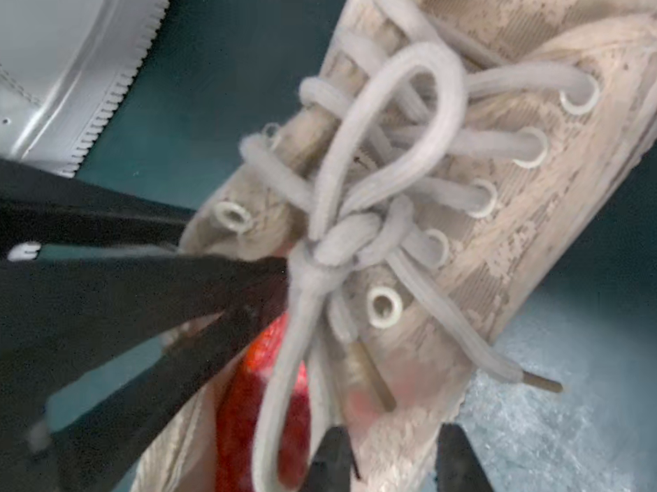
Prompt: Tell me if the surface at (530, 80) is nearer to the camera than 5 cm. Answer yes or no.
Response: No

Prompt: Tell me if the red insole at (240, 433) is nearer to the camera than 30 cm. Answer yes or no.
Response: Yes

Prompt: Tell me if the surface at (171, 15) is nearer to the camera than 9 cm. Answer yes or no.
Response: No

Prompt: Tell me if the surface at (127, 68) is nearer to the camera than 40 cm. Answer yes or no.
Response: Yes

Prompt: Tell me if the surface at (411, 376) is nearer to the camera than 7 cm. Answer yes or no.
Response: No

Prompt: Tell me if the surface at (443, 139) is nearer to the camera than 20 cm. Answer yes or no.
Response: Yes

